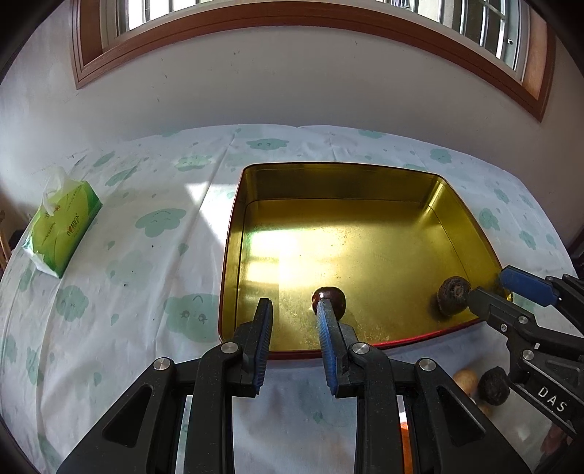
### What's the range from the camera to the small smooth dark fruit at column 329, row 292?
roughly 15.6 centimeters

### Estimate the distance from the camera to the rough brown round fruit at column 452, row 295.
roughly 15.6 centimeters

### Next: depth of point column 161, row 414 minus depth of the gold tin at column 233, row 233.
roughly -12.4 centimeters

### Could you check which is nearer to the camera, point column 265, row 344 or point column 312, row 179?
point column 265, row 344

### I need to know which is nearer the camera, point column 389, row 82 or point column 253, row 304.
point column 253, row 304

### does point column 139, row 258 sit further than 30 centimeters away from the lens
no

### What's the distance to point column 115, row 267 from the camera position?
roughly 18.6 centimeters

